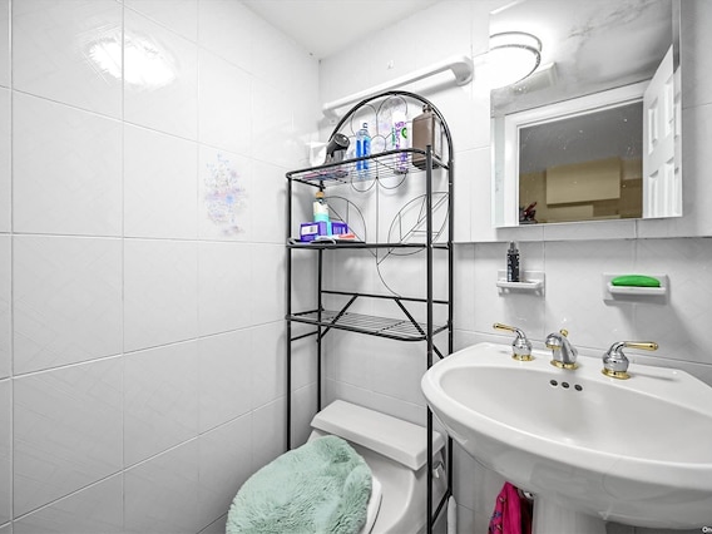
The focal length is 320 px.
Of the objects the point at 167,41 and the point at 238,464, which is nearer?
the point at 167,41

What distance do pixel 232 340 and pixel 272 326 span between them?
191mm

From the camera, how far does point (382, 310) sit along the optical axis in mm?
1361

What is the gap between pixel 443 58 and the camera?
1.20 metres

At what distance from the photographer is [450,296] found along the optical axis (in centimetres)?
115

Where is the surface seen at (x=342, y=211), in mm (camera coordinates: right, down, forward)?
(-63, -256, 1471)

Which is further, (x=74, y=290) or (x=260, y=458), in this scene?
(x=260, y=458)

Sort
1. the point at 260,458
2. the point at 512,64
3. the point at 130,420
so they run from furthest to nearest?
1. the point at 260,458
2. the point at 512,64
3. the point at 130,420

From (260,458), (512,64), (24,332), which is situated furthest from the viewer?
(260,458)

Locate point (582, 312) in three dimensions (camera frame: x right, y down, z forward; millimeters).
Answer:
(673, 136, 981)

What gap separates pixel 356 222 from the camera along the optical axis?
1.43 m

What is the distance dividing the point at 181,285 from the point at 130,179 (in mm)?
334

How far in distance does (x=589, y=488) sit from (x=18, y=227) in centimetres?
124

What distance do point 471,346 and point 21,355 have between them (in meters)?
1.21

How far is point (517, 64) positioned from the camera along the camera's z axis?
106 centimetres

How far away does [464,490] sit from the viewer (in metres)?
1.17

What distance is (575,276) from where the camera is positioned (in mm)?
990

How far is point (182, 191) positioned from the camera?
1.00 metres

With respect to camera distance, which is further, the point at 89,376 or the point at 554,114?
the point at 554,114

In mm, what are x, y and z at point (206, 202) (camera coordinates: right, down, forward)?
(-504, -217, 1062)

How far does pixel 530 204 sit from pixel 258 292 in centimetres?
101

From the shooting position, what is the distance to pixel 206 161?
106 centimetres

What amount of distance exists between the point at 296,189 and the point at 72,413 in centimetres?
105
